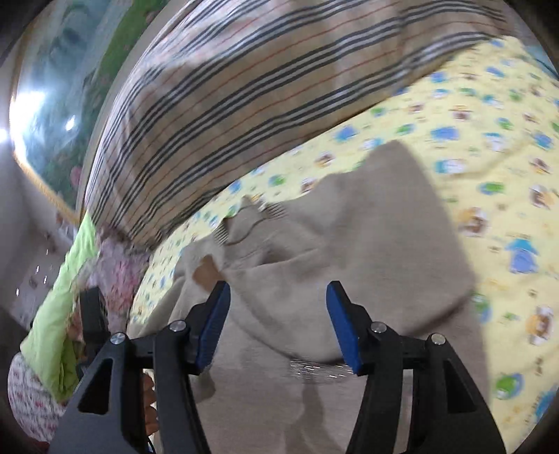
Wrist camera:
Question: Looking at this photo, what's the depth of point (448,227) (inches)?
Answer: about 5.6 inches

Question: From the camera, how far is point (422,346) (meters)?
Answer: about 0.064 meters

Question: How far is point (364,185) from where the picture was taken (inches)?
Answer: about 8.9 inches

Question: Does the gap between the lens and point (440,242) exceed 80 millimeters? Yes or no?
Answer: yes

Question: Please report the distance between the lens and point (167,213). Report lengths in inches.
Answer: about 21.2 inches

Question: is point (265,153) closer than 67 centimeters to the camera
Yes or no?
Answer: yes

